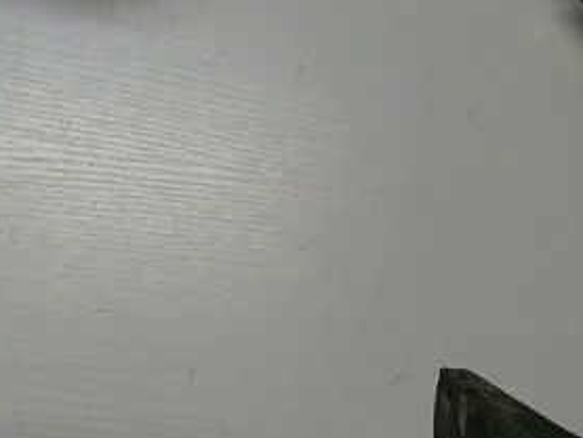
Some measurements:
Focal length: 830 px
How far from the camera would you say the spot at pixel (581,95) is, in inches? 17.5 in
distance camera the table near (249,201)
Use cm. 38.2 cm
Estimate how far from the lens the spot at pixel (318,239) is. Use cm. 39.1 cm
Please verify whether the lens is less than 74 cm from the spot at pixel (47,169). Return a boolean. True
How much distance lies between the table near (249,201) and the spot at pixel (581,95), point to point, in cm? 18.9 cm
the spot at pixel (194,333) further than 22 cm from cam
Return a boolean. True
